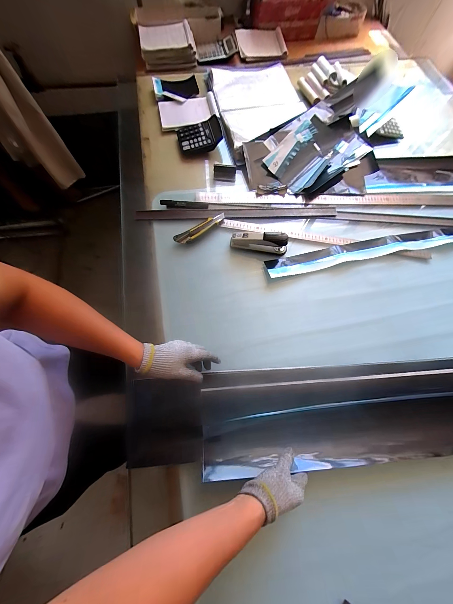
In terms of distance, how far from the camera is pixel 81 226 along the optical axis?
1393 mm

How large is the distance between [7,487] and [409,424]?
2.112ft

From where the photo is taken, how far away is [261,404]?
461 millimetres

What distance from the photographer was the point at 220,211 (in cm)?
63.9

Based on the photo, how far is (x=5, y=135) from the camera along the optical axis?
3.106 ft

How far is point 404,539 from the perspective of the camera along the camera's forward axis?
0.417 metres

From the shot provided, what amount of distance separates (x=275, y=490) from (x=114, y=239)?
1.523m

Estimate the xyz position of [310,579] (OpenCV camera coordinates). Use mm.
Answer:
(153, 504, 399)

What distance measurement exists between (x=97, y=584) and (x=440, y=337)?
0.795 m

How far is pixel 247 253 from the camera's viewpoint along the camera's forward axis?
60.7 cm

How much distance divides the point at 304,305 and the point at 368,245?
0.868 ft

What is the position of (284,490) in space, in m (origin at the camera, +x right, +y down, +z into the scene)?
(0.093, 0.303, 0.352)

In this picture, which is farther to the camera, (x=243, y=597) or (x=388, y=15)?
(x=388, y=15)

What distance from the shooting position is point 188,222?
617mm

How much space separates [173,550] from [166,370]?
23.4 cm

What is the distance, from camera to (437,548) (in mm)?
410

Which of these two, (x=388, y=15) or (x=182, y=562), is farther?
(x=388, y=15)

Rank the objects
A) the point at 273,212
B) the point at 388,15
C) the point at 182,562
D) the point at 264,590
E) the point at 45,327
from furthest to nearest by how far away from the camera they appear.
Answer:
the point at 388,15 → the point at 273,212 → the point at 264,590 → the point at 45,327 → the point at 182,562

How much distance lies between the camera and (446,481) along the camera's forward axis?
1.492 feet

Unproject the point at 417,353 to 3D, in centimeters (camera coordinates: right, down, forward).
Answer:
(46.8, 12.7, 53.7)

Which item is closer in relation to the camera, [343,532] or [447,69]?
[343,532]

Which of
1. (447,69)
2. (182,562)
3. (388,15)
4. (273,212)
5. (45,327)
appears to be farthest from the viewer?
(447,69)

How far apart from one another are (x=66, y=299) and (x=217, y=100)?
85.3 centimetres
